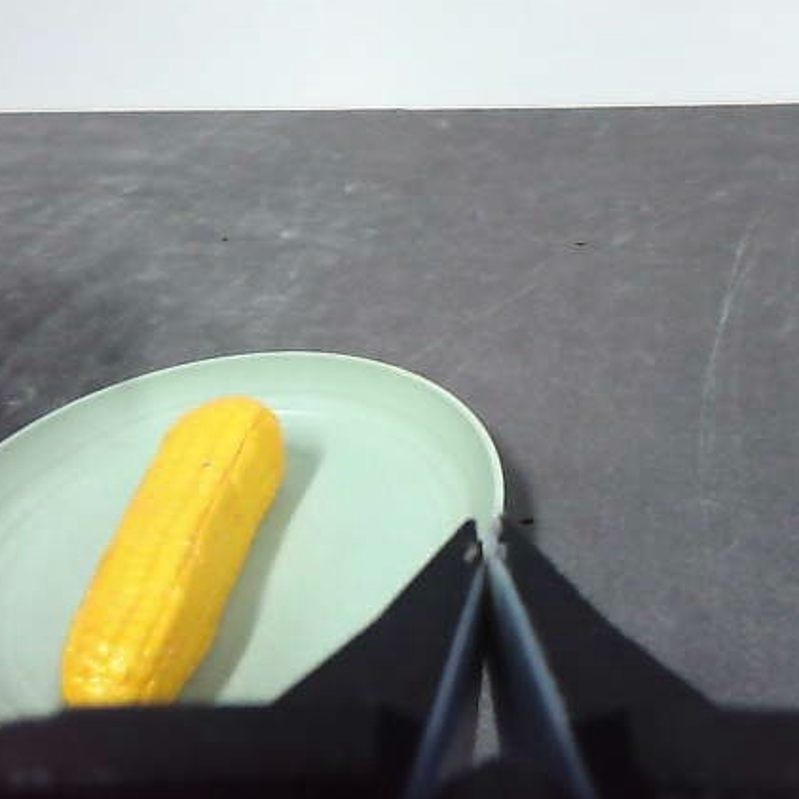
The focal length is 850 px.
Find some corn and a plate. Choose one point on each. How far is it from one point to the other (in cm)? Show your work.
Corn: pixel (141, 634), depth: about 23.5 cm
Plate: pixel (393, 464), depth: about 33.7 cm
Difference across the image: about 6.8 cm
Depth difference = 33.7 - 23.5 = 10.2 cm
Distance = sqrt(difference across the image^2 + depth difference^2) = sqrt(6.8^2 + 10.2^2) = 12.3 cm
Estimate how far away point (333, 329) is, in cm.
44.8
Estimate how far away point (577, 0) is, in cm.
72.2
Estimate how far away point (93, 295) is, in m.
0.497
